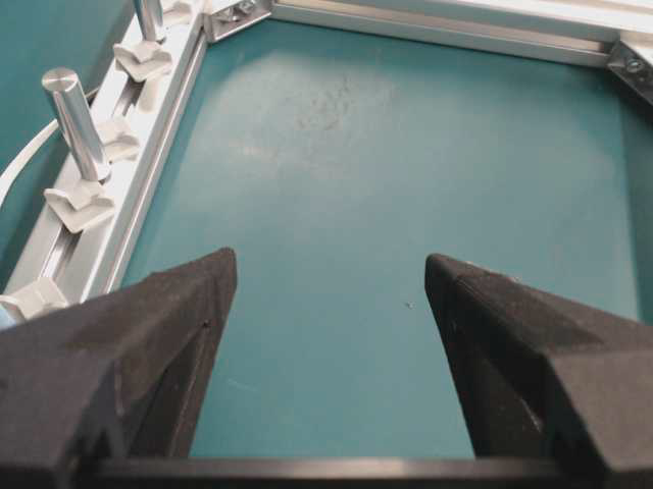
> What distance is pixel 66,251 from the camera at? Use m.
Around 0.249 m.
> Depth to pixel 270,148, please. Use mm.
Around 311 mm.
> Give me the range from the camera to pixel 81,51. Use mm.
Around 337 mm.
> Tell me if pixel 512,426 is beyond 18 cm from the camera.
No.
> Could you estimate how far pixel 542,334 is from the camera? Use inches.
Around 3.9 in.
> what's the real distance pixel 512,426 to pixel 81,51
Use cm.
Around 29.8 cm.
